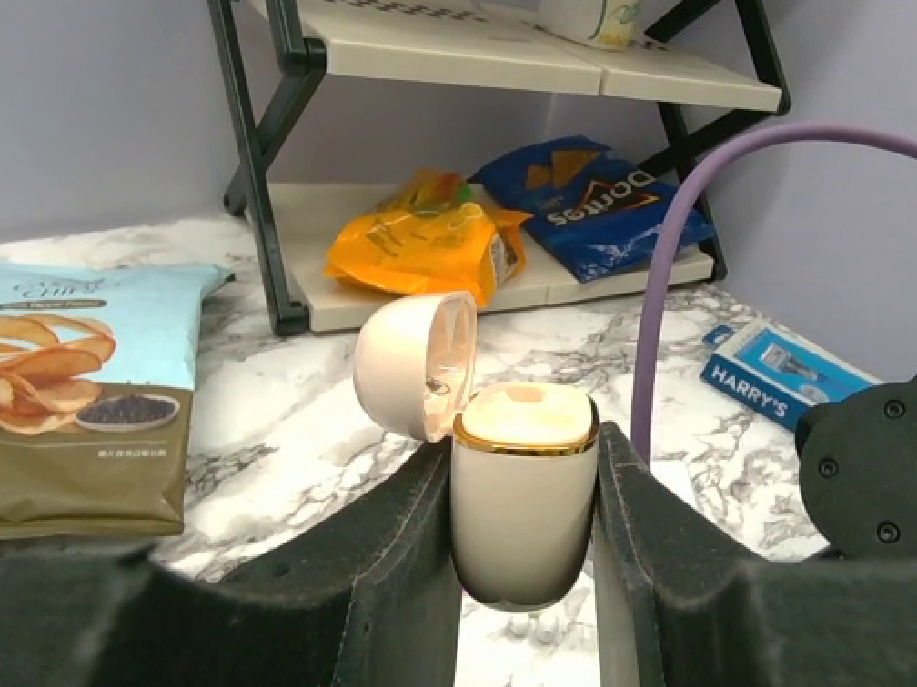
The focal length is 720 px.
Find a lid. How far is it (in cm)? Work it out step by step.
Location: (417, 344)
Edge pixels: (414, 295), (414, 438)
Span in the image = 438 - 295 = 143 px
Actual span ~ 2.6 cm
Distance = focal length * actual span / span in the image = 720 * 2.6 / 143 = 13.1 cm
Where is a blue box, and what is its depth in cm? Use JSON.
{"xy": [765, 366], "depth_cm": 66.1}
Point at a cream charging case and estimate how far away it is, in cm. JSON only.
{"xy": [523, 435], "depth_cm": 11.3}
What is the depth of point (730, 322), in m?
0.788
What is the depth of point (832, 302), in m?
0.822
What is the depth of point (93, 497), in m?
0.369
